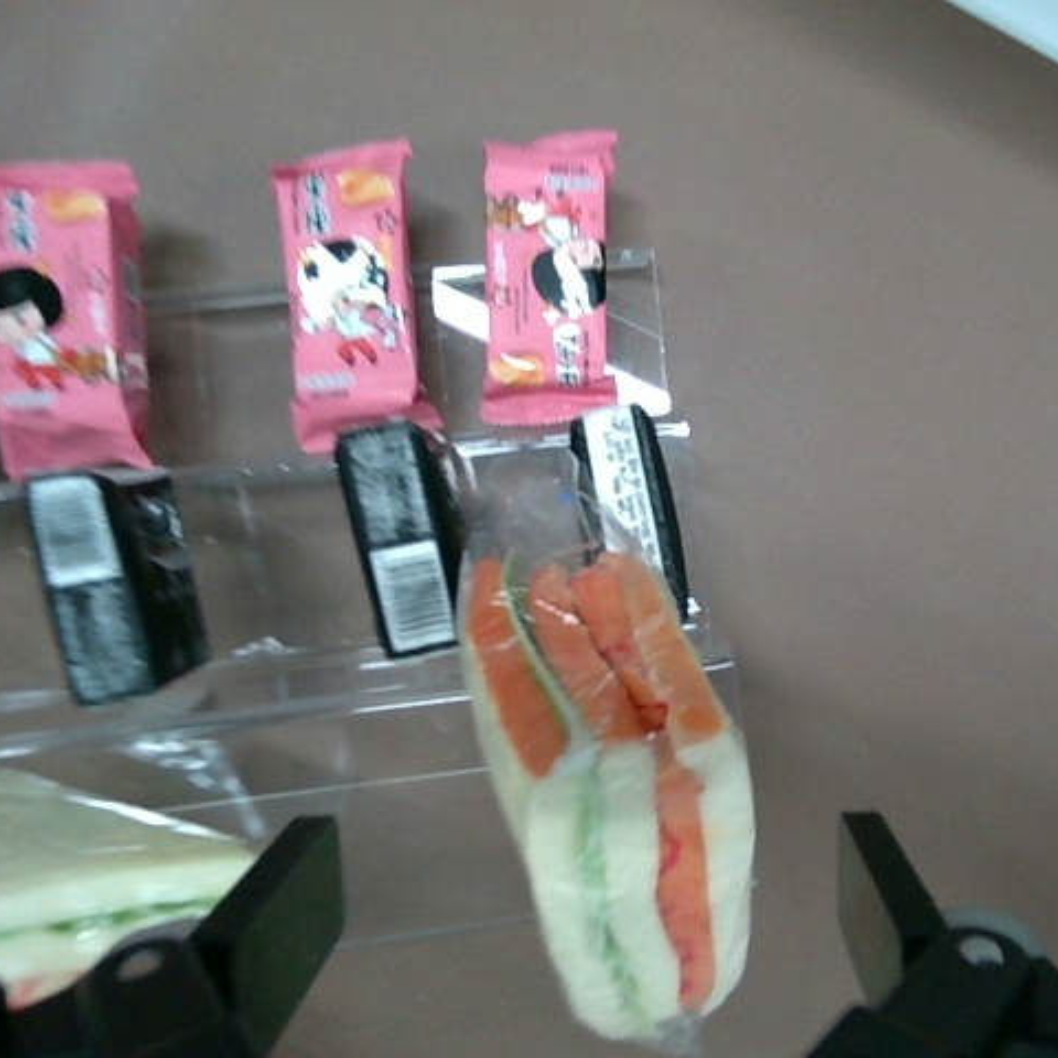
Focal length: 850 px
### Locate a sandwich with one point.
(609,796)

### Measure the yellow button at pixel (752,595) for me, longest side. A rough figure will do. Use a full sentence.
The camera can't see the yellow button from here.

